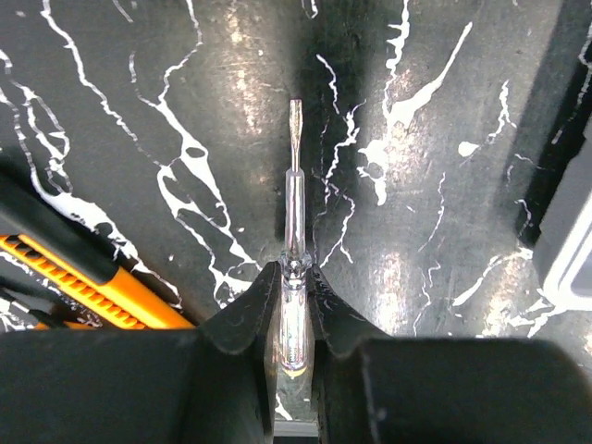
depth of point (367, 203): 14.1 cm
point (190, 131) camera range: 13.0 cm
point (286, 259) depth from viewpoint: 14.4 cm
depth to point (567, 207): 11.6 cm
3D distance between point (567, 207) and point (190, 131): 13.1 cm
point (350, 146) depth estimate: 12.8 cm
